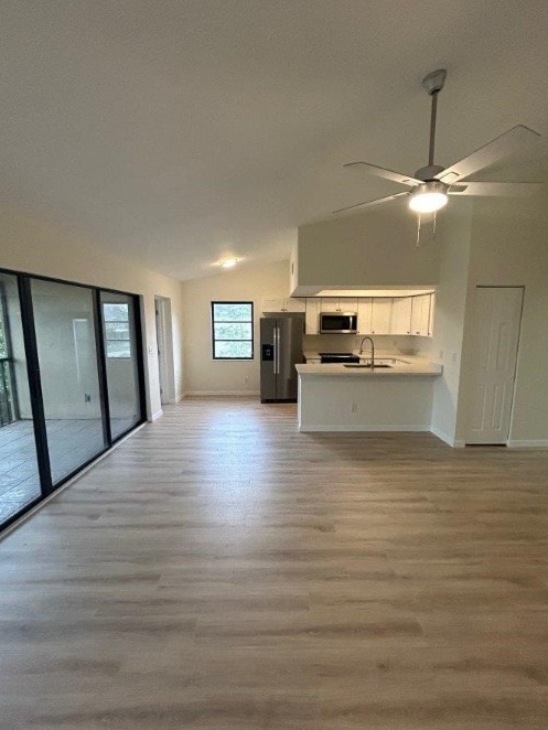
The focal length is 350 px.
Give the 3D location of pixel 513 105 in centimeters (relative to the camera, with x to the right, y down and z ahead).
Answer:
(164, -177, 242)

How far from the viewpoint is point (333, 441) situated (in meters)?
4.59

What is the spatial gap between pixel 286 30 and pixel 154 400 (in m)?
5.22

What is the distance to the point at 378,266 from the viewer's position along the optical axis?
481cm

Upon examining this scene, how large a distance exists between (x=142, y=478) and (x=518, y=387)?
4.48 m

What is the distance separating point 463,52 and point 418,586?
2.93 metres

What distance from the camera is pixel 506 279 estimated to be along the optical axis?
4103 mm

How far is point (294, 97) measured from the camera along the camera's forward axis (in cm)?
191

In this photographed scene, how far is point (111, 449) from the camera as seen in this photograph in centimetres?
436

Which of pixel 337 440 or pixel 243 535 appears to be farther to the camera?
pixel 337 440

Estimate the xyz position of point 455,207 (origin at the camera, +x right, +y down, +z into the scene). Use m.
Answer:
(2.27, -1.94, 4.37)

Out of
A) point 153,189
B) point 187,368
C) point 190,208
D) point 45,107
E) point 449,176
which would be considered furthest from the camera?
point 187,368

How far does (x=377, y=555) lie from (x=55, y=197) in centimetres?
336

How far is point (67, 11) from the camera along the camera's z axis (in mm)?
1217

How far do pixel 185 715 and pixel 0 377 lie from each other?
3.26 metres

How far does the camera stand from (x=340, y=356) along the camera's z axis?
6.53m

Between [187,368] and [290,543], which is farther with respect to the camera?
[187,368]

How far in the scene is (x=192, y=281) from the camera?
291 inches

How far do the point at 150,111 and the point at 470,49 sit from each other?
1.65m

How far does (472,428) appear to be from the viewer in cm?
437

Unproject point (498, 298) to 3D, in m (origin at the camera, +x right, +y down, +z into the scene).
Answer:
(2.69, -0.78, 4.15)

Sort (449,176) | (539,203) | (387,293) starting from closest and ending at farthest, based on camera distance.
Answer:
1. (449,176)
2. (539,203)
3. (387,293)

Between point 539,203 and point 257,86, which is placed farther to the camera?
point 539,203
